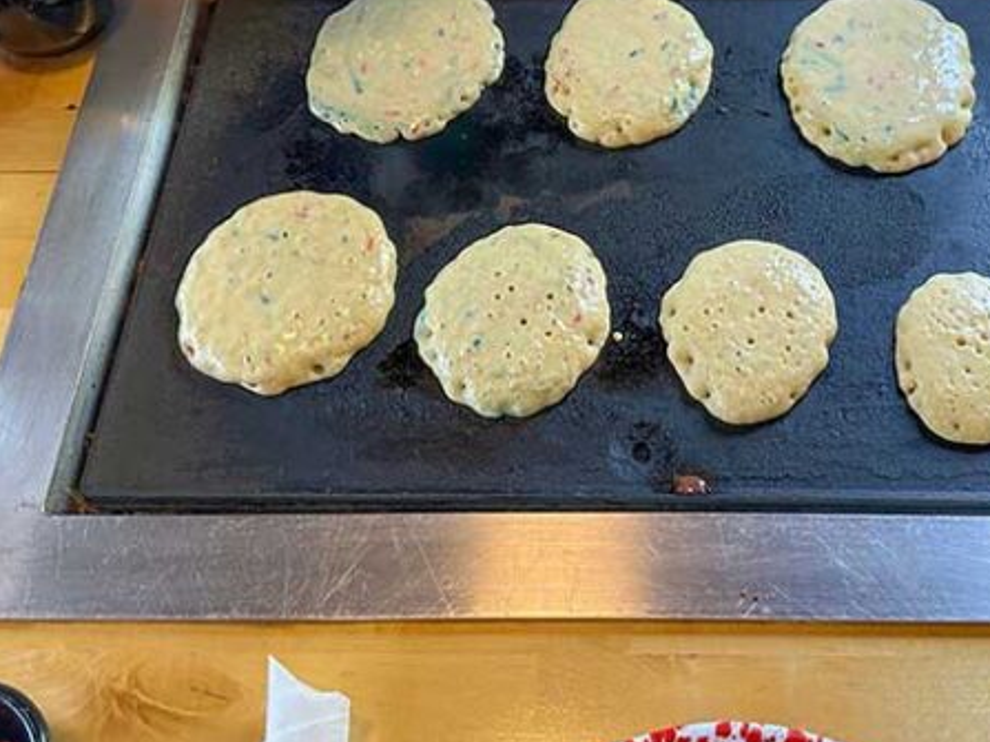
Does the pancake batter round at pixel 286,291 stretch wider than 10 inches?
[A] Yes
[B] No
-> B
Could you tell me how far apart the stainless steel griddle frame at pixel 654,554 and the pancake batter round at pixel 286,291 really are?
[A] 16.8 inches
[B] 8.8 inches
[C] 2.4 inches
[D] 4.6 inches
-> B
